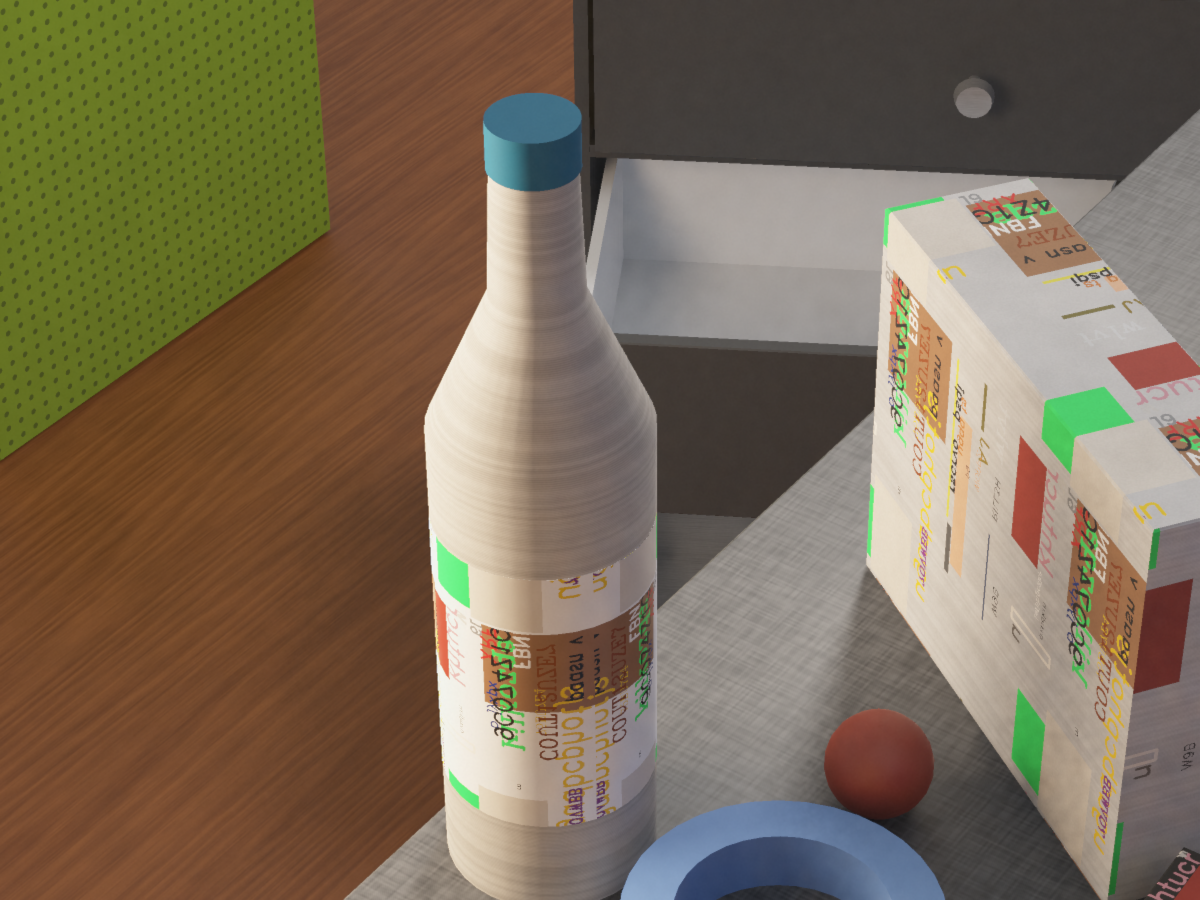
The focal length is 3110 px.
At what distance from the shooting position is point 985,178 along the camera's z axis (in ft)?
7.46

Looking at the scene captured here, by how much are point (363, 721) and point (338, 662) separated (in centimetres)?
7.4

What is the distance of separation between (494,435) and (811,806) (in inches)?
8.17

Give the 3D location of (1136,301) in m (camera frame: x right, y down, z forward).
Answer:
(0.189, -0.052, 1.094)

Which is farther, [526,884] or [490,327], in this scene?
[526,884]

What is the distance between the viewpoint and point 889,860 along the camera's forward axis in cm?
108.1

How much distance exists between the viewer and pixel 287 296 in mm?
2880

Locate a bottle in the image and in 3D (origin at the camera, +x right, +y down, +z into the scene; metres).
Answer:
(543,546), at (-0.018, 0.031, 0.998)

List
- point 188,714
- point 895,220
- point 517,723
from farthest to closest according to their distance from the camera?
1. point 188,714
2. point 895,220
3. point 517,723

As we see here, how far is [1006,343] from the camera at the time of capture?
1.07 m

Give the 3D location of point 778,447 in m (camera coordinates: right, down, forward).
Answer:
(0.118, -0.002, 2.060)

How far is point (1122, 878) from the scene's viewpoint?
3.566ft

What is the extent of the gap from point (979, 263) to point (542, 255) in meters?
0.22

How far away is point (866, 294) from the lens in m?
2.31

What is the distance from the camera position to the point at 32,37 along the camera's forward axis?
99.29 inches

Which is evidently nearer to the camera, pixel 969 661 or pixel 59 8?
pixel 969 661

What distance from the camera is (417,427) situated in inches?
106.92

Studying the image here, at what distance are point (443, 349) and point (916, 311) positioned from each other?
1691 millimetres
